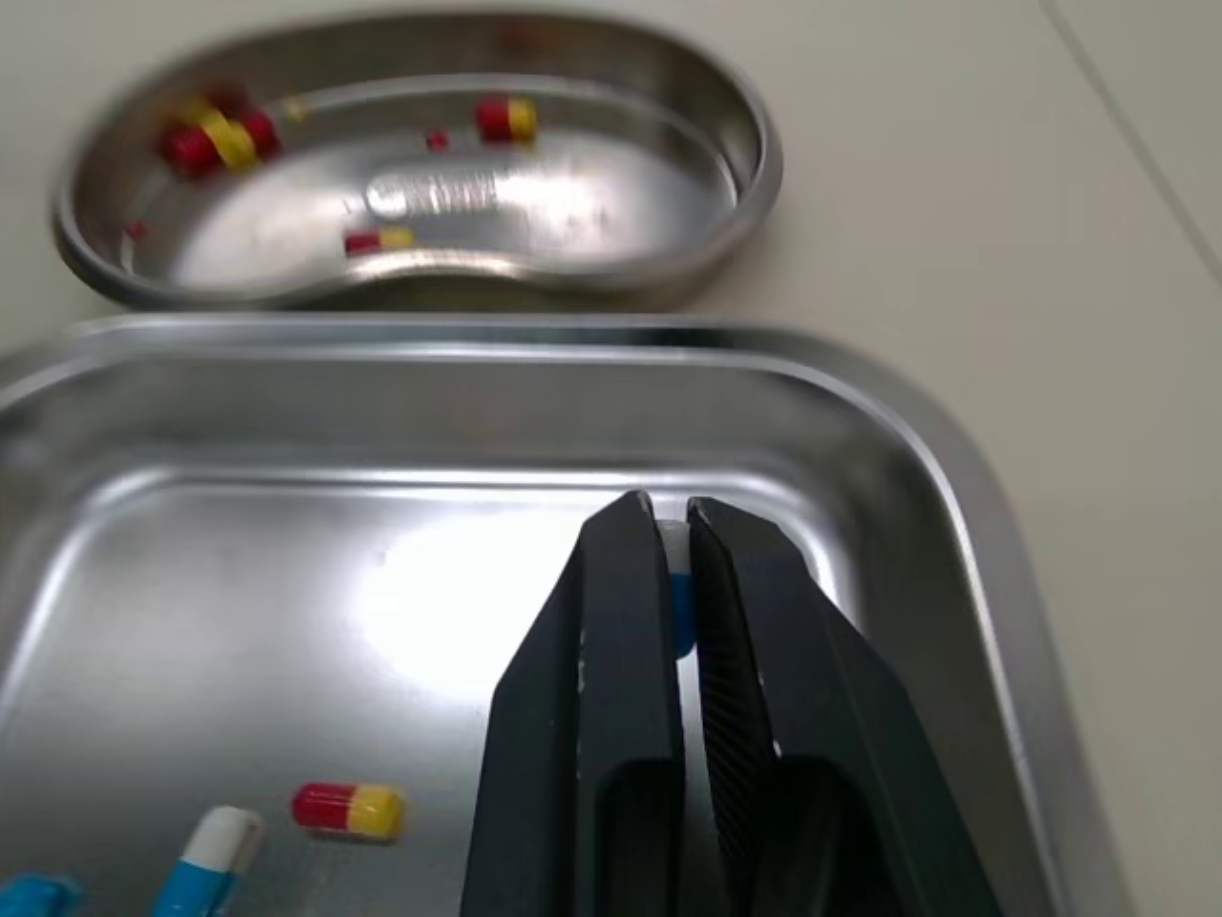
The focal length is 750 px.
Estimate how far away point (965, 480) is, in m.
0.14
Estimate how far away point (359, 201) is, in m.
0.23
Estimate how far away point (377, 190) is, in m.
0.24
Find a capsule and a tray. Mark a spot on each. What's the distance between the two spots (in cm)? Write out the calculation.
Capsule: at (367, 810), depth ≈ 13.2 cm
Tray: at (646, 172), depth ≈ 24.0 cm
Offset in the image plane ≈ 16.5 cm
Depth offset = 24.0 - 13.2 = 10.8 cm
Total distance = √(offset in the image plane² + depth offset²) = √(16.5² + 10.8²) = 19.7 cm
